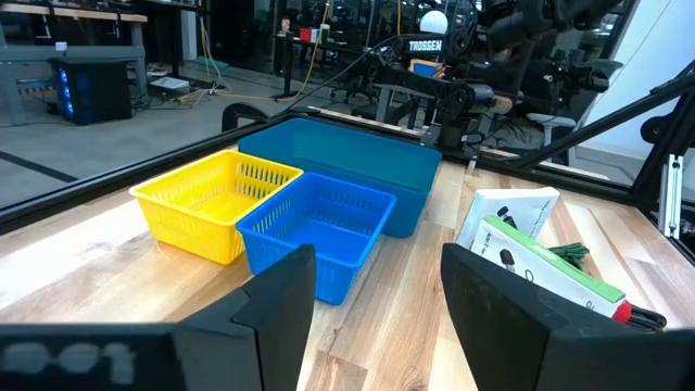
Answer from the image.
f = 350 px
The arm's lateral step to align the jaws with the bin located at (315, 217) is 5.3 cm to the left.
Measured along the approach axis, the fingertips are short of the bin located at (315, 217) by 30.0 cm.
